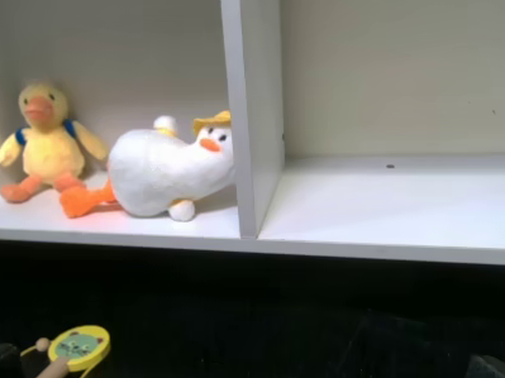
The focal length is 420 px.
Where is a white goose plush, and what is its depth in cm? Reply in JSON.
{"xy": [168, 172], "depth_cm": 34.3}
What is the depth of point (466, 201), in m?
0.342
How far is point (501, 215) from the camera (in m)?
0.317
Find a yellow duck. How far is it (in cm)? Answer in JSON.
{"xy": [53, 157], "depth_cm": 44.8}
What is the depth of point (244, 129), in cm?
28.3
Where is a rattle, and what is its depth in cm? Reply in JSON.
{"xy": [76, 350], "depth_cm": 33.7}
